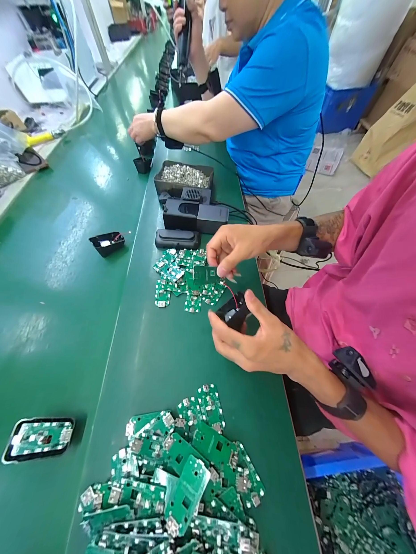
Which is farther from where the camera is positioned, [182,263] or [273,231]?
[182,263]

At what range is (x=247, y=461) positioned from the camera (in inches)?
9.50

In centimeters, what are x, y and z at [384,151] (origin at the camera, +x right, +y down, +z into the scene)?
(152.3, -108.7, 152.6)

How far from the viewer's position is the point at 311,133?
1.815 feet

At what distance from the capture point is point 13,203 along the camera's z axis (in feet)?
1.86

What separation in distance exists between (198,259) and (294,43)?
0.54 metres

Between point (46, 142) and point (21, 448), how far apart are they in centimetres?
101.0

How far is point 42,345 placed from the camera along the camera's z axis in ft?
1.63

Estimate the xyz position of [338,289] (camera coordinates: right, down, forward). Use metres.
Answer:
(0.294, 0.028, 0.395)

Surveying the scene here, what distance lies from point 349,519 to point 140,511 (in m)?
0.59

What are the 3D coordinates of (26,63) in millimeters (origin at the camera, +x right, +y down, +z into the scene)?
(-904, -1064, 878)

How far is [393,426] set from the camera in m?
0.24

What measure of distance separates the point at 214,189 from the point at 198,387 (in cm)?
53.4

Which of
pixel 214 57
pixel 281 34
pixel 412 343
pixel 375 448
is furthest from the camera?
pixel 214 57

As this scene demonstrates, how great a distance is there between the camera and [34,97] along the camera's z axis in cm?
102.8

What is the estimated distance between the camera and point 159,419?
0.25 m

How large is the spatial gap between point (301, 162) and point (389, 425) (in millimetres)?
714

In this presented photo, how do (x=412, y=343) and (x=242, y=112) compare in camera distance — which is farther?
(x=242, y=112)

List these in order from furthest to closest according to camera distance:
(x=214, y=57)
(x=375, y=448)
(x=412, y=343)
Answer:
1. (x=214, y=57)
2. (x=375, y=448)
3. (x=412, y=343)

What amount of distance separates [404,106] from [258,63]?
2.17 meters

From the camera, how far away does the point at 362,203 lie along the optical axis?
29.9 cm

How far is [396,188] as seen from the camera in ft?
0.76

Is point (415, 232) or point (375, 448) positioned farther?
point (375, 448)
